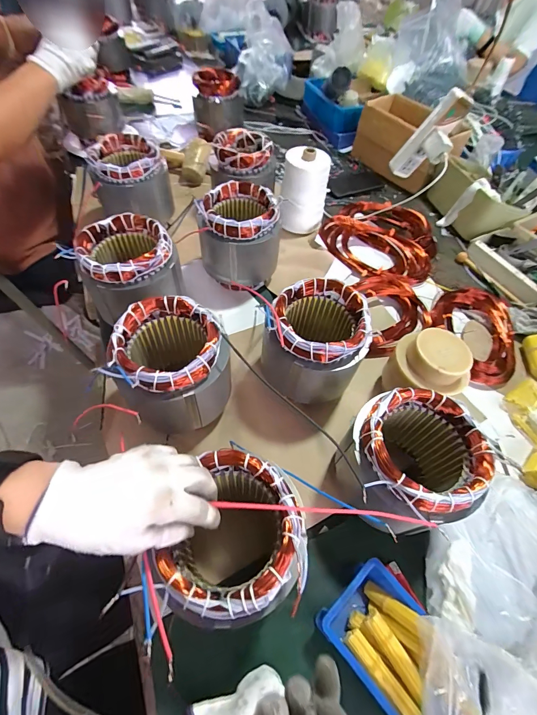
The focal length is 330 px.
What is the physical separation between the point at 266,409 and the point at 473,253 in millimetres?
649

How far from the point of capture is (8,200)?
94.2 centimetres

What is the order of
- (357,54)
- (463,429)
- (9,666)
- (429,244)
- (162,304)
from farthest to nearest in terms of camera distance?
(357,54)
(429,244)
(162,304)
(463,429)
(9,666)

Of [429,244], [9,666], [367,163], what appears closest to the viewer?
[9,666]

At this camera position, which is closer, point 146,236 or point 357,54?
point 146,236

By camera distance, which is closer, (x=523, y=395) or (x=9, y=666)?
(x=9, y=666)

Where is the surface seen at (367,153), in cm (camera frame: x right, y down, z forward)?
(31.5, -65.0, 105.5)

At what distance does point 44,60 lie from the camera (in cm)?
72.9

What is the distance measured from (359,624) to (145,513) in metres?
0.304

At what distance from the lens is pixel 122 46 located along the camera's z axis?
1.306 meters

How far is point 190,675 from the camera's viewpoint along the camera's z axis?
0.370m

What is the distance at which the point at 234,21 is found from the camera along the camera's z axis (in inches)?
66.19

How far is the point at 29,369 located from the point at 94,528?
1586 mm

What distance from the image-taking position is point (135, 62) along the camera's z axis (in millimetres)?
1408

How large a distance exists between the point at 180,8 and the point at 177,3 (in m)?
0.030

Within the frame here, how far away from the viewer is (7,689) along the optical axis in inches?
10.99

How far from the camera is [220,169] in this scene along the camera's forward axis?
752mm

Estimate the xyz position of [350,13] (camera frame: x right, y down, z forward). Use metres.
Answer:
(0.288, -1.205, 1.158)

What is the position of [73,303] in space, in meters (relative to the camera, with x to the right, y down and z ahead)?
(-0.941, -0.261, 1.596)

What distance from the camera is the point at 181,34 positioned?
1706mm

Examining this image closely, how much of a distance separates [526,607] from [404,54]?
1436mm

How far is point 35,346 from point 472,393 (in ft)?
5.826

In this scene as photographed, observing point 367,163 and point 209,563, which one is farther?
point 367,163
